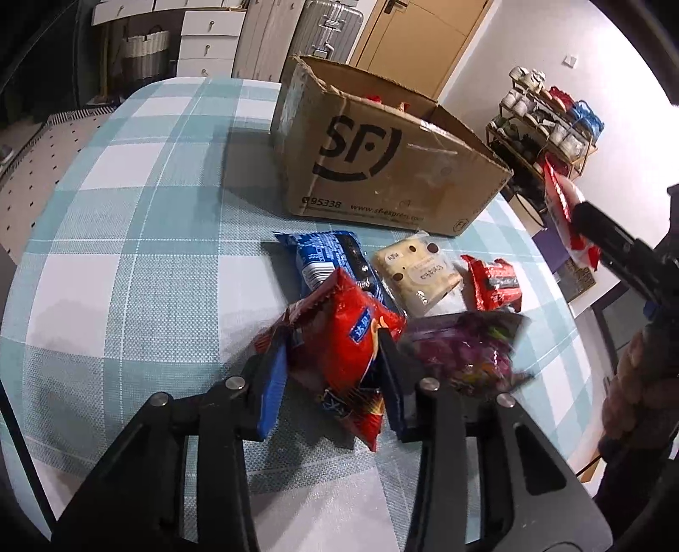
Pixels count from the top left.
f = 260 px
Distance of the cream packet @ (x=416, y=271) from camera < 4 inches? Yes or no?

no

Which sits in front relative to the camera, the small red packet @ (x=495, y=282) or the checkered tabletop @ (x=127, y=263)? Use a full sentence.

Of the small red packet @ (x=495, y=282) and the checkered tabletop @ (x=127, y=263), the shallower in depth is the checkered tabletop.

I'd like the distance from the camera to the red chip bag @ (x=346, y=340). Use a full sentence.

By my estimate, the red chip bag @ (x=346, y=340) is 3.9 inches from the camera.

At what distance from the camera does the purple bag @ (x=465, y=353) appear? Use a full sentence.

The camera depth at the purple bag @ (x=465, y=353) is 5.4 inches.

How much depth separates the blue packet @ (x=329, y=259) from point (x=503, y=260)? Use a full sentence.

The depth of point (x=503, y=260) exceeds that of the blue packet @ (x=329, y=259) by 3.7 inches.

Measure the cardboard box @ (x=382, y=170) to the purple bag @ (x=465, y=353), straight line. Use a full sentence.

The straight-line distance between the cardboard box @ (x=382, y=170) and the purple bag @ (x=465, y=353) is 5.3 inches.

